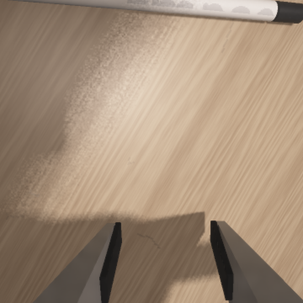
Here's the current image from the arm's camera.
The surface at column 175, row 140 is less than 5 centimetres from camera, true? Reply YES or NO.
NO.
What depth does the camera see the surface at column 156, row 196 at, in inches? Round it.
~5 inches.
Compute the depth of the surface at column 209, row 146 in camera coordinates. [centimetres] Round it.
~13 centimetres.
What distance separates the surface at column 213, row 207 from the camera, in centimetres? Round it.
~14 centimetres.
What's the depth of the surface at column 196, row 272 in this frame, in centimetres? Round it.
~14 centimetres.
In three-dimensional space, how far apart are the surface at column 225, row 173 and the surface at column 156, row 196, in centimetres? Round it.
~3 centimetres.
